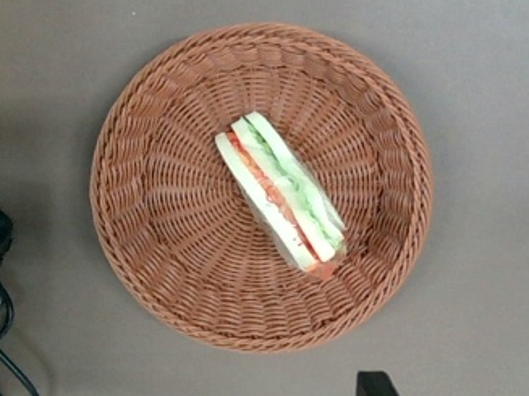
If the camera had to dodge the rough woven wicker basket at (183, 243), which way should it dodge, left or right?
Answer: Right
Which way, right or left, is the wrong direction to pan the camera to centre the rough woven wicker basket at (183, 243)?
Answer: Right
